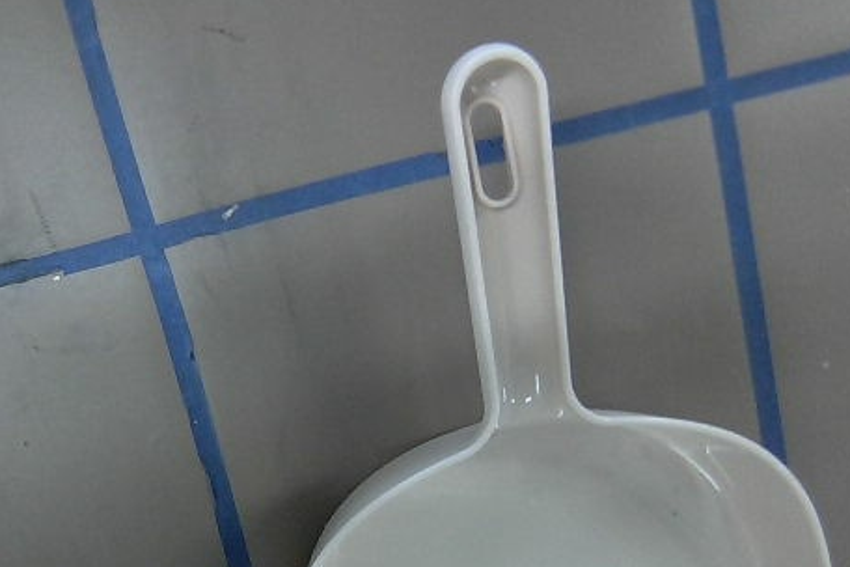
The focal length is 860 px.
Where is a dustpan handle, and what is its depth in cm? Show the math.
Location: (507, 217)
Opposite edges: (487, 45), (534, 421)
Apparent size = √((534 - 487)² + (421 - 45)²) = 379 px
Actual size ≈ 15.3 cm
Distance from the camera = focal length · actual size / apparent size = 860 · 15.3 / 379 = 34.7 cm
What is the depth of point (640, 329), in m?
0.357
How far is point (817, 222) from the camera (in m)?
0.351
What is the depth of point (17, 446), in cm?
36.6
